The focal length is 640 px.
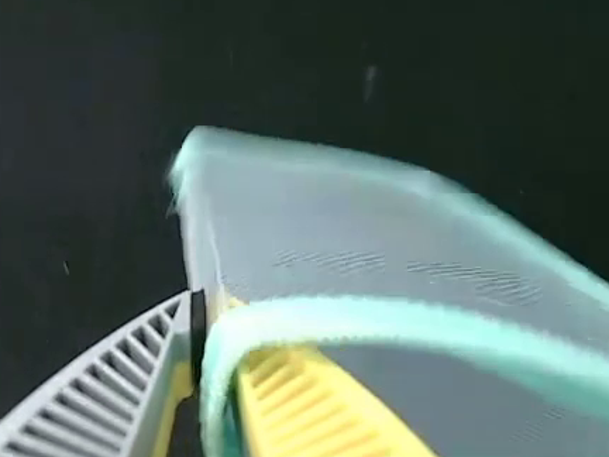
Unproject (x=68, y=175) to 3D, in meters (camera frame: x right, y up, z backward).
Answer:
(-0.120, 0.027, -0.315)

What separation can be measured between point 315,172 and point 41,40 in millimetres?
174

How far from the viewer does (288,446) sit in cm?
9.2

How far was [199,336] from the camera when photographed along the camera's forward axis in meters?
0.117

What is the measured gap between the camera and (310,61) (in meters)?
0.353

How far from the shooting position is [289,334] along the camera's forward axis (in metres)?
0.115

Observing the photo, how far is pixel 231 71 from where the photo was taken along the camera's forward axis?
34.6 cm

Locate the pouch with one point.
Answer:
(392,272)

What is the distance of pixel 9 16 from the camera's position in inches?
13.63

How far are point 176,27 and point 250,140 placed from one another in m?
0.083

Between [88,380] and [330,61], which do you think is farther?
[330,61]

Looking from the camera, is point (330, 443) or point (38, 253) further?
point (38, 253)

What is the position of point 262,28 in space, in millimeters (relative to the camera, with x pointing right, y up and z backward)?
(-23, 113, -358)

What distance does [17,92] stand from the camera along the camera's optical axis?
329 mm

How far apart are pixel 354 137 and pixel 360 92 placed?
2.8 cm

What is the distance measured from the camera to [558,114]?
35.5 centimetres

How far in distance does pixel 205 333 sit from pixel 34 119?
25.3cm
